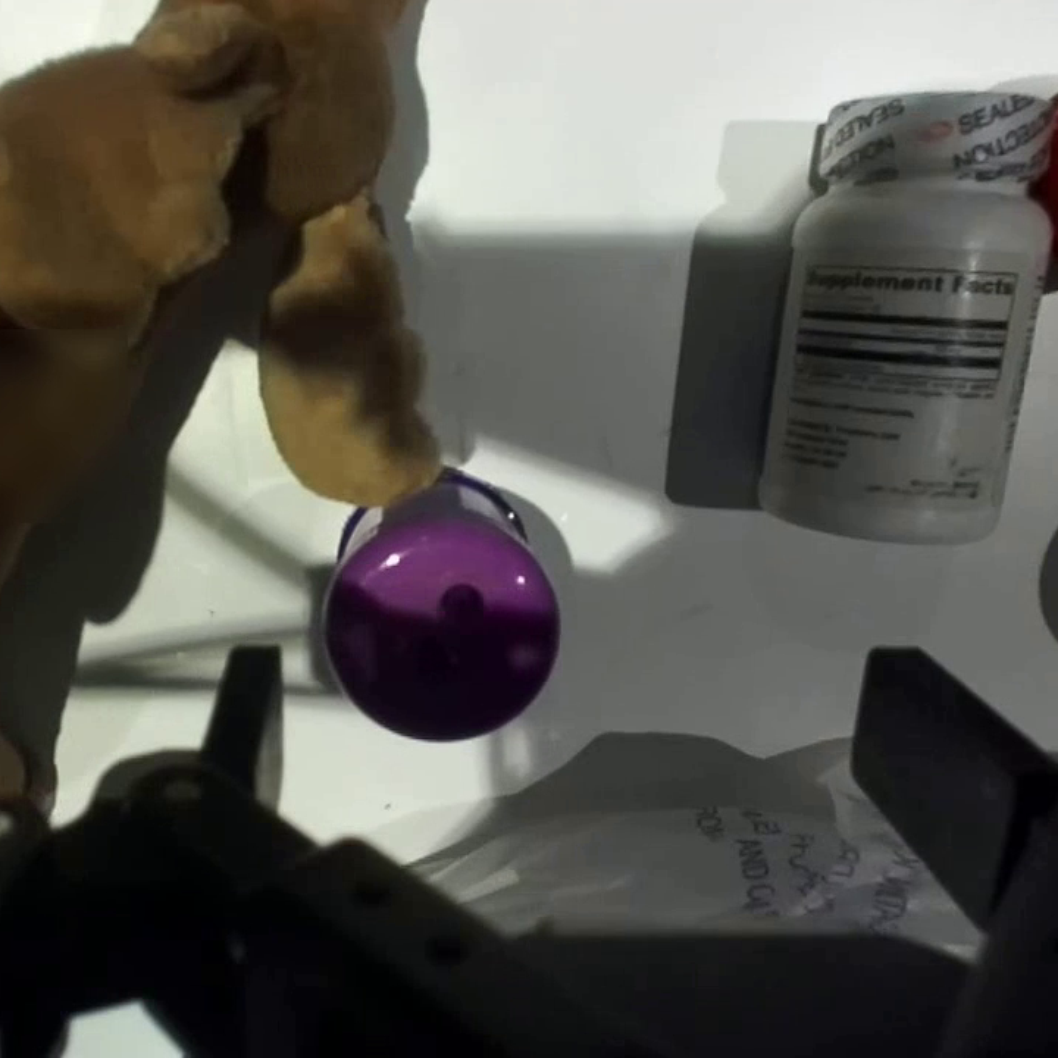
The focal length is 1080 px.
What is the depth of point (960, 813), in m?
0.13
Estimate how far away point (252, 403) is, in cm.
25.1
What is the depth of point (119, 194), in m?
0.16
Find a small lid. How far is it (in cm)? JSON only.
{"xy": [930, 134], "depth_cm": 19.6}
